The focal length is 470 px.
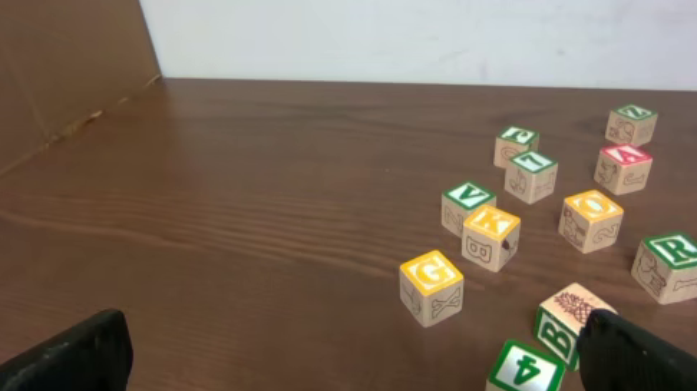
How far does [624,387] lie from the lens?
0.08m

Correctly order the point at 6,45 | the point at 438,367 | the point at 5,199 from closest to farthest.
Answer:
the point at 438,367 → the point at 5,199 → the point at 6,45

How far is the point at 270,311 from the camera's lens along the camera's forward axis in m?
0.32

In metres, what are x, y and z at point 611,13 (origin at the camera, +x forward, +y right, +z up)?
(0.505, 0.293, 0.203)

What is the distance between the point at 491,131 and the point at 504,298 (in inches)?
9.24

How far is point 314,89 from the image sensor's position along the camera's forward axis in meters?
0.63

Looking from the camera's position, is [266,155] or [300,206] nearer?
[300,206]

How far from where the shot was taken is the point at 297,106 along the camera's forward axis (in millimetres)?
587

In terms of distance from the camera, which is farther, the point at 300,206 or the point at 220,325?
the point at 300,206

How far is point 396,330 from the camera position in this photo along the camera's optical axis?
29.6cm

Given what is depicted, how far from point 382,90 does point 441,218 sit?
0.28m

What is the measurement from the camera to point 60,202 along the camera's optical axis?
0.45 metres

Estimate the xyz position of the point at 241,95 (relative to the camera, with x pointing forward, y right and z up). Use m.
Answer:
(0.636, -0.147, 0.138)

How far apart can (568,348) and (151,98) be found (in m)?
0.61

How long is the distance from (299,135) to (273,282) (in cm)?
22.6

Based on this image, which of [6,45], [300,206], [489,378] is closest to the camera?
[489,378]

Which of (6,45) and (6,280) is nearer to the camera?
(6,280)

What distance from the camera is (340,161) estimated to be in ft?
1.54

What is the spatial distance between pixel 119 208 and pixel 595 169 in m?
0.43

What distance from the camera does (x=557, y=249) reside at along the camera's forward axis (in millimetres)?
339

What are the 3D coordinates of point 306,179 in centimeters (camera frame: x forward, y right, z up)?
(44.6, -4.0, 1.5)

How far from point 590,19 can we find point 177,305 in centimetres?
51.5

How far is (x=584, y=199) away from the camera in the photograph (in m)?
0.34
